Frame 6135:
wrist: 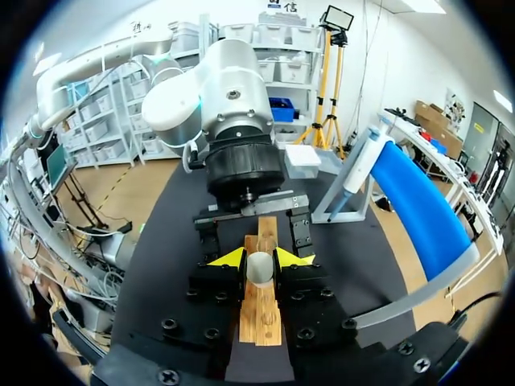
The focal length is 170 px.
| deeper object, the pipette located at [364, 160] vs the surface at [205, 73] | pipette located at [364, 160] |
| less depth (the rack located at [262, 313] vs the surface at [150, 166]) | rack located at [262, 313] |
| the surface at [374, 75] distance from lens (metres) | 1.65 |
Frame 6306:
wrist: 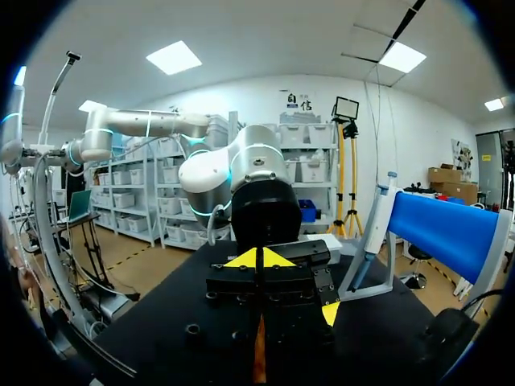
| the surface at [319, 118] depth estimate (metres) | 2.20 |
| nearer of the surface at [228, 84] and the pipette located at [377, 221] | pipette located at [377, 221] |
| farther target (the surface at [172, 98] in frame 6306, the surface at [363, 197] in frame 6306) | surface at [172, 98] in frame 6306 |
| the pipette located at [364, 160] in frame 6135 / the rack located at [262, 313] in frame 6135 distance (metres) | 0.28 |
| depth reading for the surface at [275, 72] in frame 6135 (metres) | 1.42 |
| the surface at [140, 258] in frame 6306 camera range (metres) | 1.69 |
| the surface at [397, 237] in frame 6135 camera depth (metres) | 1.19 |
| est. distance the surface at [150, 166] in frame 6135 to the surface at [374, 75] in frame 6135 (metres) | 3.49 |
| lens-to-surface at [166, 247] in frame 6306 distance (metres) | 2.18 |
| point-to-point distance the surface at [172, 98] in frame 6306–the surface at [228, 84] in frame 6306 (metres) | 1.12 |
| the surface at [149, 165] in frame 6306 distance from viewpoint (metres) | 2.42 |
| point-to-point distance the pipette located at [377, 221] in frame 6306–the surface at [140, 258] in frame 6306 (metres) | 2.49 |
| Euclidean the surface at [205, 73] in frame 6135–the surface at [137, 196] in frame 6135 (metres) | 1.92 |
